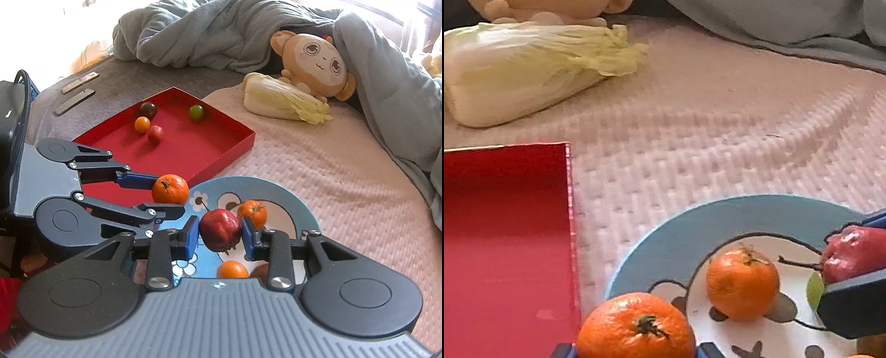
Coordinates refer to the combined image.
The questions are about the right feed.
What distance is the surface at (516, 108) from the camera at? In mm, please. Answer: ~381 millimeters.
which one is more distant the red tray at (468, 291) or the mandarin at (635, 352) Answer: The red tray.
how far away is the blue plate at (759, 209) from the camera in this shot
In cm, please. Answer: ~29.3 centimeters.
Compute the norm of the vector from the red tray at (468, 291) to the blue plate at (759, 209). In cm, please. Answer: ~17.5 centimeters.
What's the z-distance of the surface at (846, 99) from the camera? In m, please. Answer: ~0.440 meters.
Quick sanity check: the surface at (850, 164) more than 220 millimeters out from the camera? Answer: Yes.
